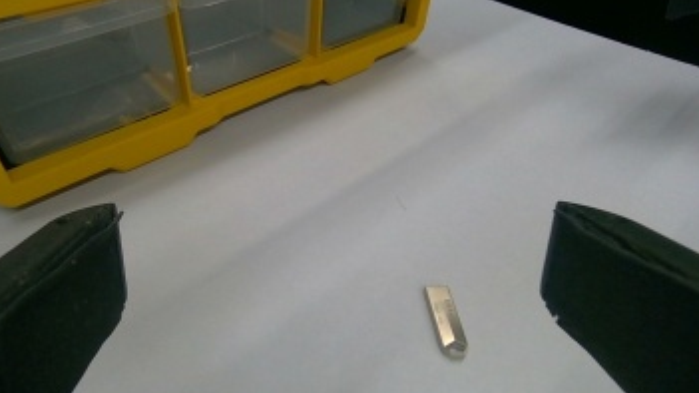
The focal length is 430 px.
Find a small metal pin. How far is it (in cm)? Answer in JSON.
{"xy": [437, 294], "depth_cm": 22.3}
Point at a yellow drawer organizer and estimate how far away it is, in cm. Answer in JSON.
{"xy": [56, 72], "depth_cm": 23.9}
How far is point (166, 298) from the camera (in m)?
0.22
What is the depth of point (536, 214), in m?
0.27
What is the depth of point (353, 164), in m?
0.30
